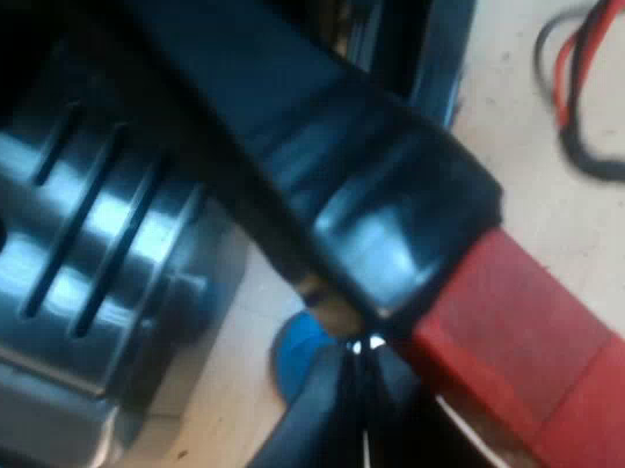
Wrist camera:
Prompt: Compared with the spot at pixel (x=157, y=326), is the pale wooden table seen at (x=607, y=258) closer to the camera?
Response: Nope

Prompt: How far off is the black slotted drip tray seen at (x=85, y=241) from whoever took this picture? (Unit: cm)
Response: Depth: 21.5 cm.

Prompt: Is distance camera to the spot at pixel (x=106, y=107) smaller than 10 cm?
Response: Nope

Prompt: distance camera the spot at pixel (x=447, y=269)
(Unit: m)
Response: 0.097 m.

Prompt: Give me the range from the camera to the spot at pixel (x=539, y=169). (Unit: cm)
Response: Close to 29.9 cm.

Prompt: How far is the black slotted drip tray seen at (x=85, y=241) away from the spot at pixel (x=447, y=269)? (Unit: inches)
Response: roughly 5.8 in

